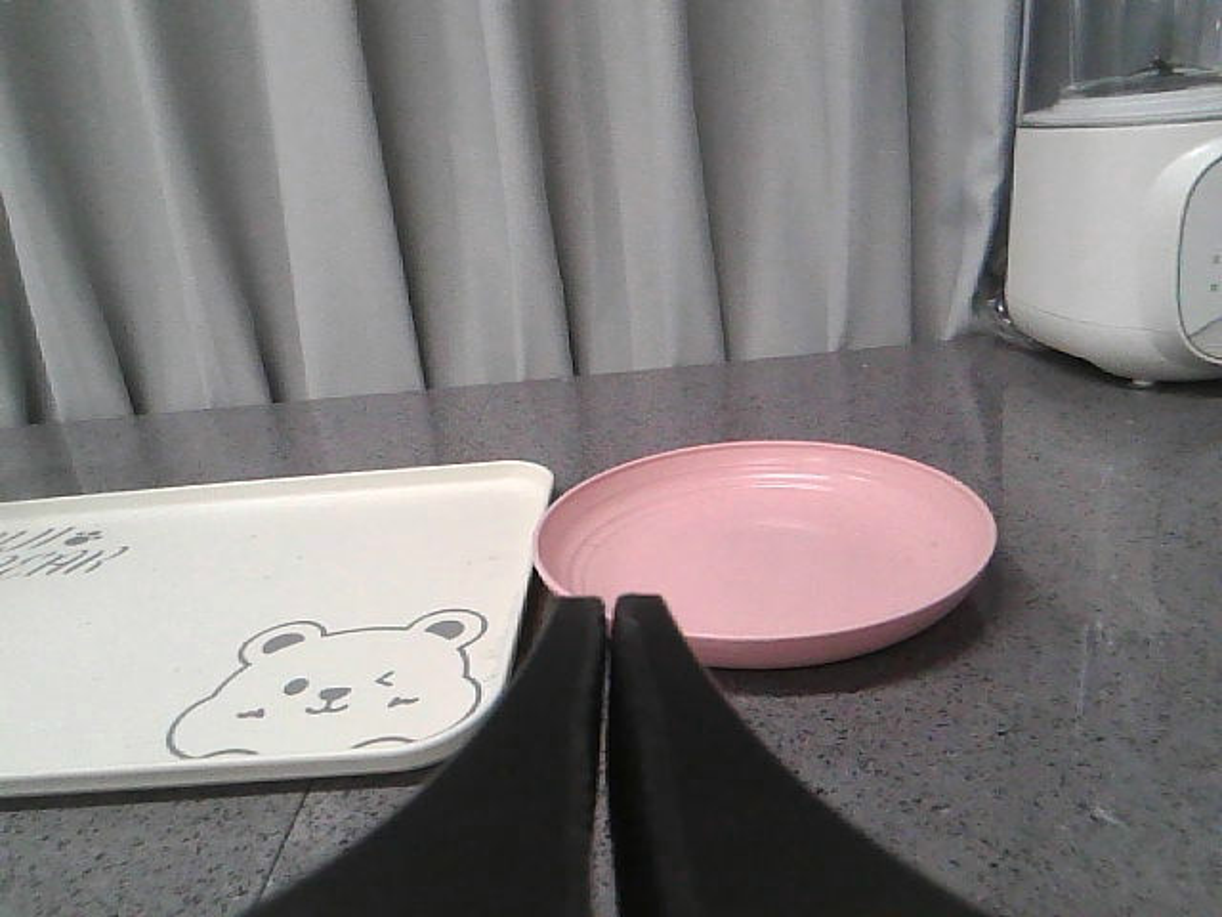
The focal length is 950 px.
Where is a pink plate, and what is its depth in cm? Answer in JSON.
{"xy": [787, 553], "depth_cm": 43.5}
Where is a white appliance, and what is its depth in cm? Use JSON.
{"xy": [1114, 272], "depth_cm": 59.7}
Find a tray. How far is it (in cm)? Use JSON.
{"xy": [281, 629], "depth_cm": 41.8}
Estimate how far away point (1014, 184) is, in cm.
69.9
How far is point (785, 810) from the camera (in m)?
0.07
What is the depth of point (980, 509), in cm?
41.0
